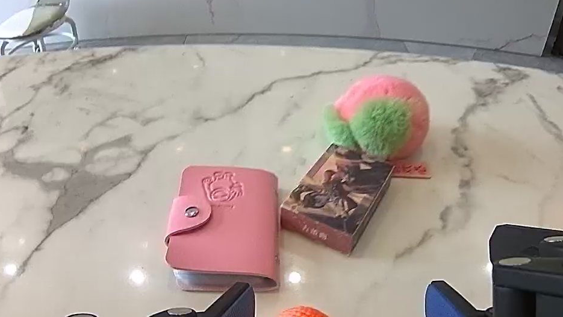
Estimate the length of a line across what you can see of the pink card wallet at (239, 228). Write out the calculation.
Physical span ≈ 7.8 cm
Opposite edges: (167, 227), (279, 229)
Span in pixels = sqrt((279 - 167)^2 + (229 - 227)^2) = 112 px
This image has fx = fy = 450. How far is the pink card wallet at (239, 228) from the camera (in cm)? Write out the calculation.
Depth = focal length * physical span / span in pixels = 450 * 7.8 / 112 = 31.3 cm
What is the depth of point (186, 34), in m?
1.468
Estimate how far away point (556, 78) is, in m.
0.599
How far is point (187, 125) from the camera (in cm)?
41.2
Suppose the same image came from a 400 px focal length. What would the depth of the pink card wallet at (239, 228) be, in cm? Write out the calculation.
Depth = focal length * physical span / span in pixels = 400 * 7.8 / 112 = 27.9 cm
